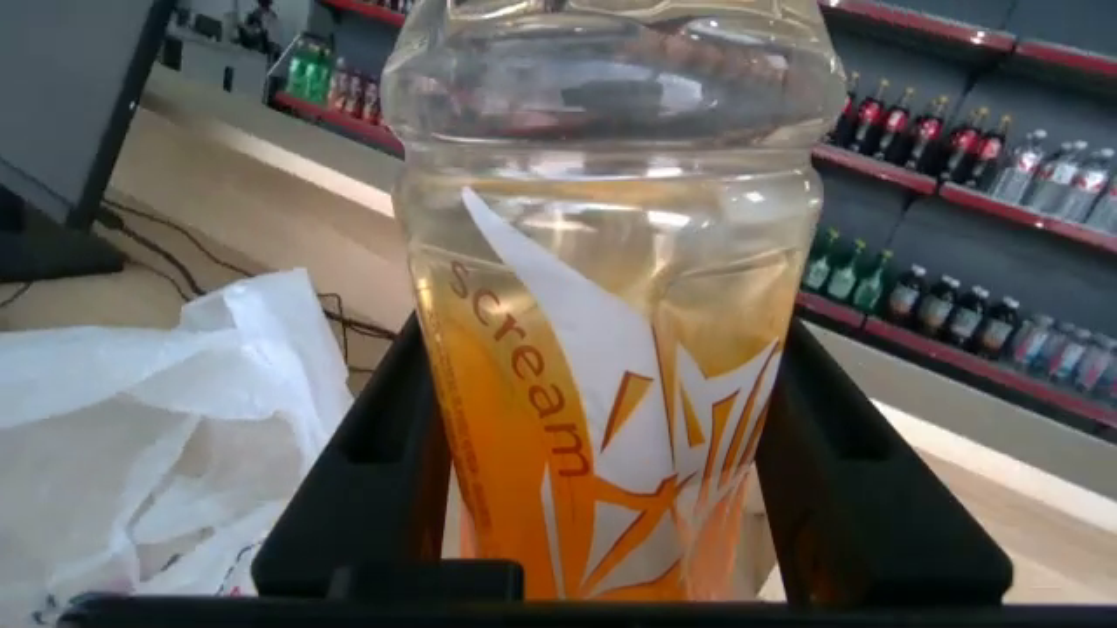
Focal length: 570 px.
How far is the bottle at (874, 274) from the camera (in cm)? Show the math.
True span: about 19.2 cm
Endpoints: (861, 309), (885, 249)
Apparent span = sqrt((885 - 861)^2 + (309 - 249)^2) = 65 px
Distance from the camera = focal length * true span / apparent span = 570 * 19.2 / 65 = 168.4 cm
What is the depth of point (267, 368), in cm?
25.9
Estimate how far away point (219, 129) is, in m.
0.507
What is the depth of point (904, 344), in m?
1.657
